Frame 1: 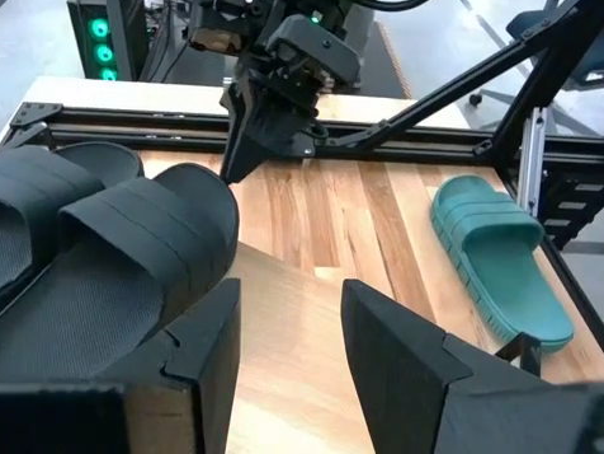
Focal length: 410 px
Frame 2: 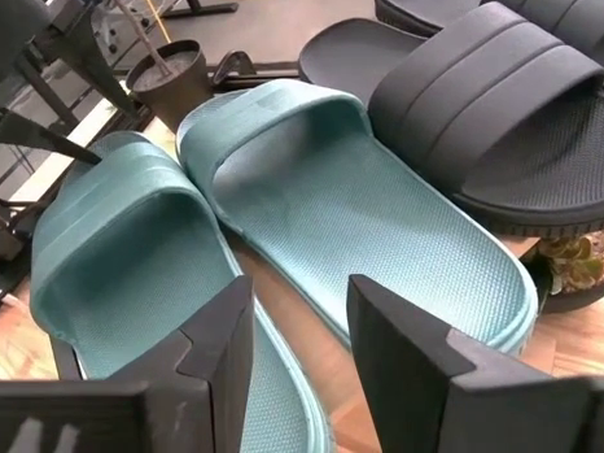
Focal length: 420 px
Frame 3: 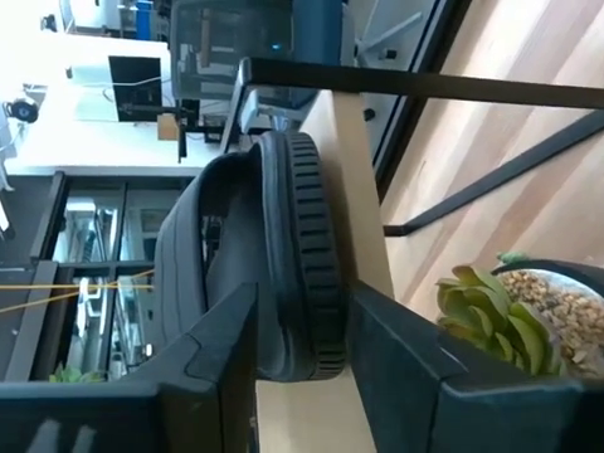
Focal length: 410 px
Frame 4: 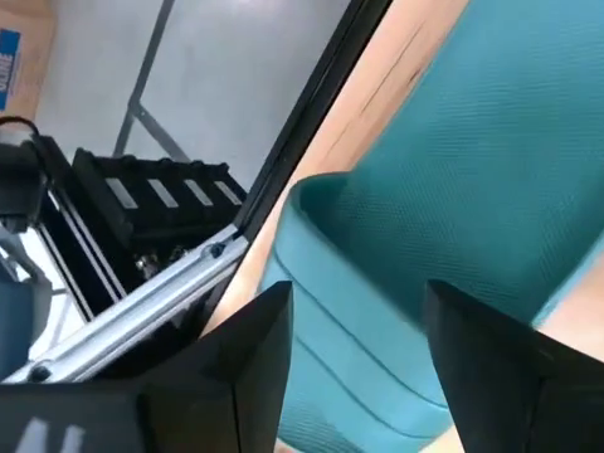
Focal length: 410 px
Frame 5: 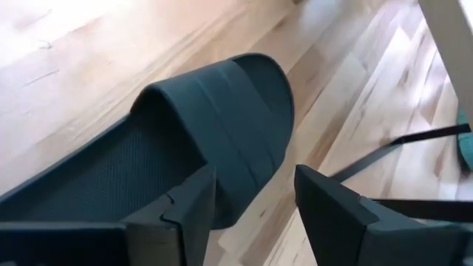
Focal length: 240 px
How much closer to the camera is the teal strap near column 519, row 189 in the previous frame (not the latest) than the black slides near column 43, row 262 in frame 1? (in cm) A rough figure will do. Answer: 12
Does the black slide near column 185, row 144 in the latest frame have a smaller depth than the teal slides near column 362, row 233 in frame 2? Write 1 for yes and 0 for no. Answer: 1
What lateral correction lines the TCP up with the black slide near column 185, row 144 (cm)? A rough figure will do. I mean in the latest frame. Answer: 4 to the left
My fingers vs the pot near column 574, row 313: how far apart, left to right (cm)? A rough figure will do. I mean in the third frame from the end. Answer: 10 to the right
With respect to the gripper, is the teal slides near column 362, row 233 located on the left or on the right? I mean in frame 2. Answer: right
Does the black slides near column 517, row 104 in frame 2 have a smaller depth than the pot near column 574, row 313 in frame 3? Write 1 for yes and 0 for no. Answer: 0
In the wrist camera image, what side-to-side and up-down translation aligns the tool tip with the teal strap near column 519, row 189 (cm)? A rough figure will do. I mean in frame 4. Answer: 6 to the right; 2 up
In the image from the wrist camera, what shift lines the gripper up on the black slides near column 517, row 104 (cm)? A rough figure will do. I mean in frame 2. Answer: 11 to the right; 4 up
